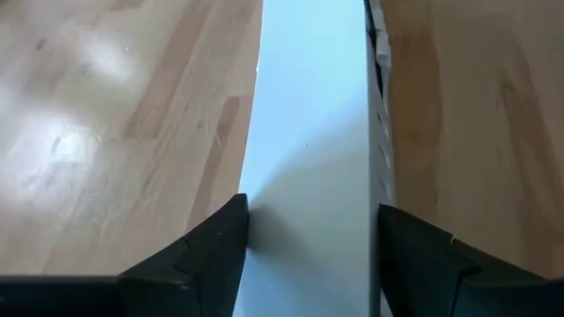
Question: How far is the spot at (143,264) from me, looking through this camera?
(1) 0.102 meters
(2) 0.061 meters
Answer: (2) 0.061 meters

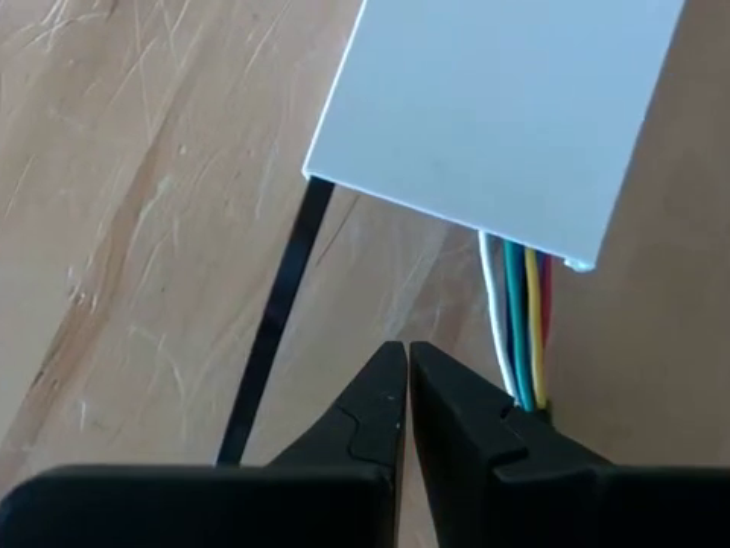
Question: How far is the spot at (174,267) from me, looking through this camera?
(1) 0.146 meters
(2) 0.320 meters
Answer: (1) 0.146 meters

